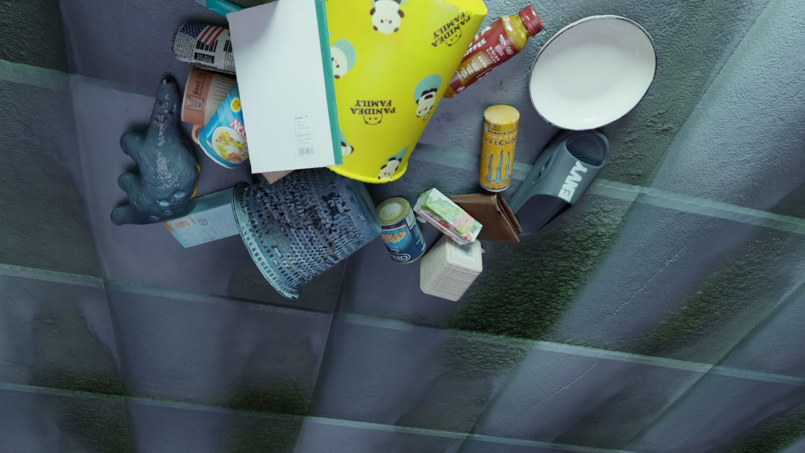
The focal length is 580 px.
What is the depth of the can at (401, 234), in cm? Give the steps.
Edge pixels: (387, 198), (412, 262)
Real span ~ 13.0 cm
Apparent span = sqrt((412 - 387)**2 + (262 - 198)**2) = 69 px
Distance = focal length * real span / apparent span = 580 * 13.0 / 69 = 109.3 cm
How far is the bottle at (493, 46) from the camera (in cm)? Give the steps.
Edge pixels: (443, 94), (543, 27)
Real span ~ 17.8 cm
Apparent span = sqrt((543 - 443)**2 + (94 - 27)**2) = 120 px
Distance = focal length * real span / apparent span = 580 * 17.8 / 120 = 86.0 cm
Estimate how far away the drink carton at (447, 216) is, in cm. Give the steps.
Edge pixels: (419, 196), (476, 238)
Real span ~ 13.2 cm
Apparent span = sqrt((476 - 419)**2 + (238 - 196)**2) = 71 px
Distance = focal length * real span / apparent span = 580 * 13.2 / 71 = 107.8 cm
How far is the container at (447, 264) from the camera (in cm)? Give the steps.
Edge pixels: (445, 234), (445, 299)
Real span ~ 12.8 cm
Apparent span = 299 - 234 = 65 px
Distance = focal length * real span / apparent span = 580 * 12.8 / 65 = 114.2 cm
